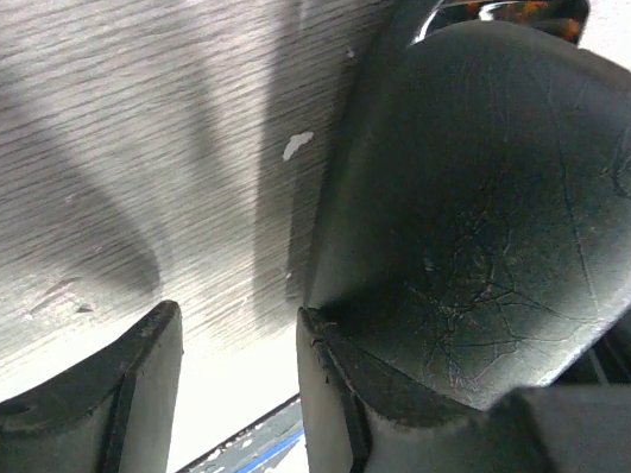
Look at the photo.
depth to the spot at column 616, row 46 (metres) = 0.245
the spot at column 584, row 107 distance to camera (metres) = 0.101
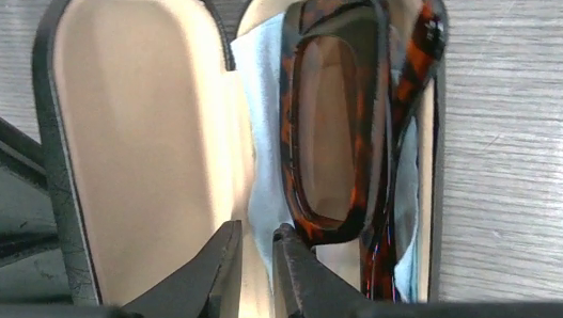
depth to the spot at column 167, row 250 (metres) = 0.134
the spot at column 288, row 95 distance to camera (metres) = 0.130
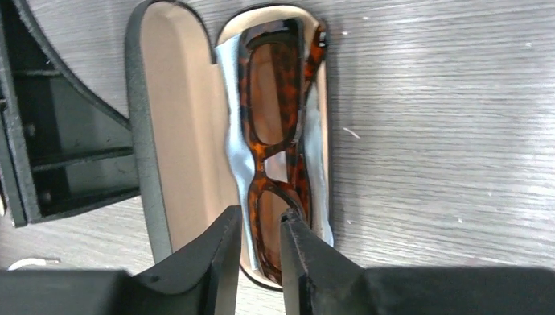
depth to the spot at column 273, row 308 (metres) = 0.235
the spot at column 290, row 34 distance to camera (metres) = 0.161
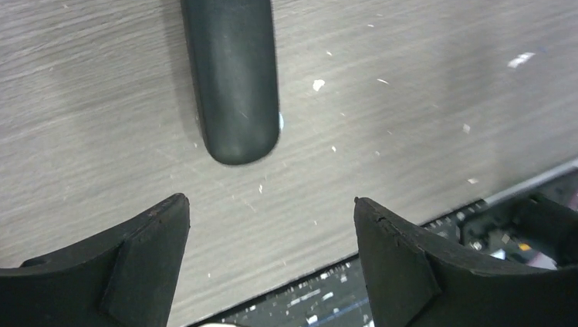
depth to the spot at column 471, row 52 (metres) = 0.333
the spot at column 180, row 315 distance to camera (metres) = 0.320
